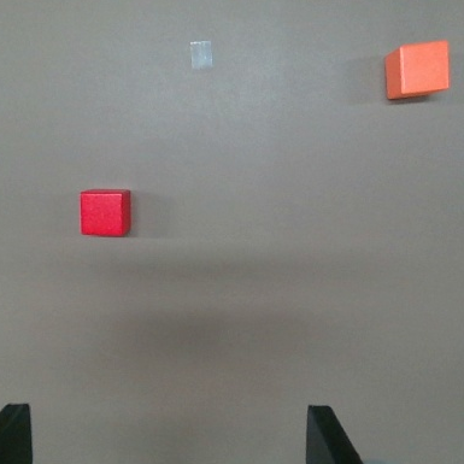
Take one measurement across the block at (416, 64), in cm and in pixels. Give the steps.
Physical size ≈ 5.4 cm
Opposite edges: (414, 43), (421, 96)
Apparent size = sqrt((421 - 414)^2 + (96 - 43)^2) = 53 px
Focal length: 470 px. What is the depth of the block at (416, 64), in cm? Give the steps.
Distance = focal length * physical size / apparent size = 470 * 5.4 / 53 = 47.9 cm
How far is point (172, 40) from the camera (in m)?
0.531
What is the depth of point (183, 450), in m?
0.613
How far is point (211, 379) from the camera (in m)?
0.594
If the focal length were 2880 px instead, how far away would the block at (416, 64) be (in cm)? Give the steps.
Distance = focal length * physical size / apparent size = 2880 * 5.4 / 53 = 293.4 cm
